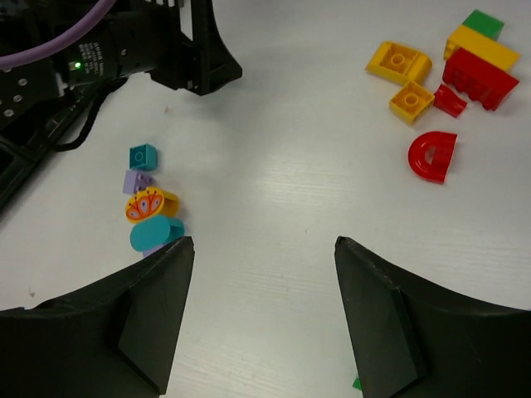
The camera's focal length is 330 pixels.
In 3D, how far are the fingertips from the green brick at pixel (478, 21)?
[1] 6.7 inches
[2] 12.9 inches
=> 2
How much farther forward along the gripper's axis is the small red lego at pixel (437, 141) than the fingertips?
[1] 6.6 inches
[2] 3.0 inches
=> 1
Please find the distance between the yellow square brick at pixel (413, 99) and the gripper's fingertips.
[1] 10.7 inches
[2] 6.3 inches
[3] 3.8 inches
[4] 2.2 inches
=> 1
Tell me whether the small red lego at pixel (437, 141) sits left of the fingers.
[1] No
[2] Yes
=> 1
